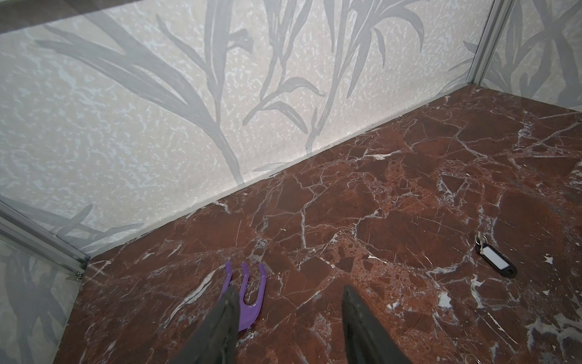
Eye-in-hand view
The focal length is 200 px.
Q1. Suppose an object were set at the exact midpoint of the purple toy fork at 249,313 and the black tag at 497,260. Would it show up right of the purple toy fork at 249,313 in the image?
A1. Yes.

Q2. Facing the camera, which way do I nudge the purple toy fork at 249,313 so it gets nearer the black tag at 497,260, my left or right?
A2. Left.

